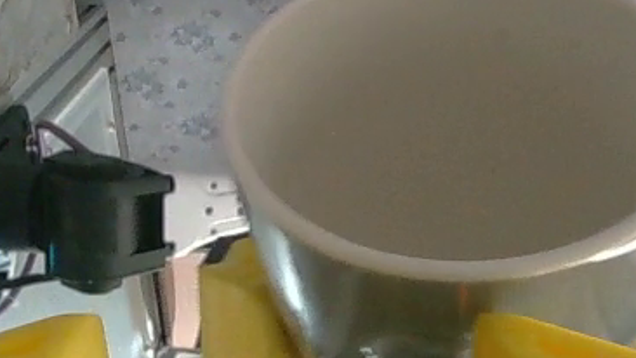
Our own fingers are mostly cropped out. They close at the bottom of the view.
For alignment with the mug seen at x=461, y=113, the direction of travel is right.
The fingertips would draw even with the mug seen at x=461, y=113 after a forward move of 6.7 centimetres.
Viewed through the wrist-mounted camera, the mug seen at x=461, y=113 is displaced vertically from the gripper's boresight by 0.2 centimetres up.
